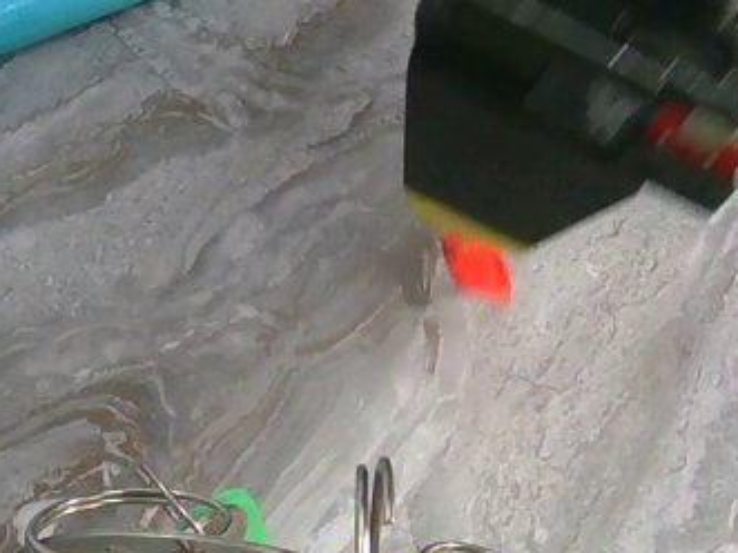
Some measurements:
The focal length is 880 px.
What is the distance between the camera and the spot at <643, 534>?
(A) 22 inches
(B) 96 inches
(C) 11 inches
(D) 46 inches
(C) 11 inches
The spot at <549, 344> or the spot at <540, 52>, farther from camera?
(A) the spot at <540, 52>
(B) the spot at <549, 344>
(B) the spot at <549, 344>
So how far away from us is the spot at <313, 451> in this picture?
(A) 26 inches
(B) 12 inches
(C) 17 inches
(B) 12 inches
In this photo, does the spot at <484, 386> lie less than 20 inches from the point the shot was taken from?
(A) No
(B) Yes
(B) Yes
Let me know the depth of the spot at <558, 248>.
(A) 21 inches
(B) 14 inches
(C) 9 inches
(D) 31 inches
(B) 14 inches
